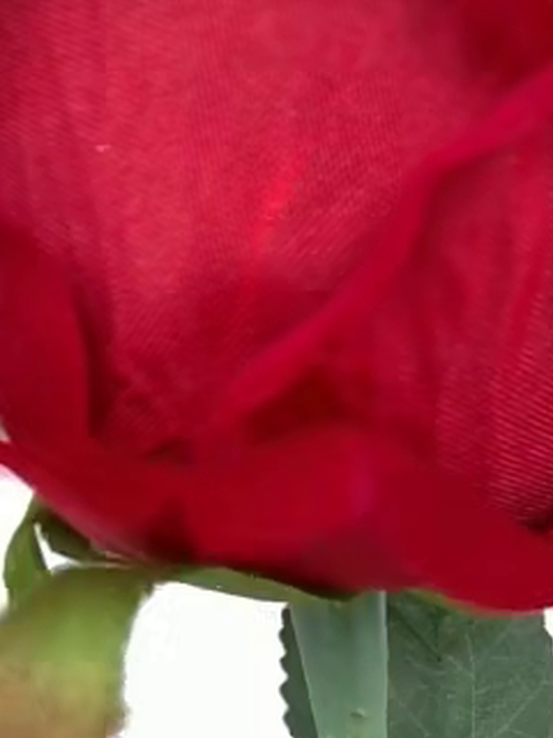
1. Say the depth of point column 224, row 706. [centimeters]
Depth: 25.0 cm.
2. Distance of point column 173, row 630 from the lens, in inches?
10.2 in or so.
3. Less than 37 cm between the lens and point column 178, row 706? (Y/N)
Y
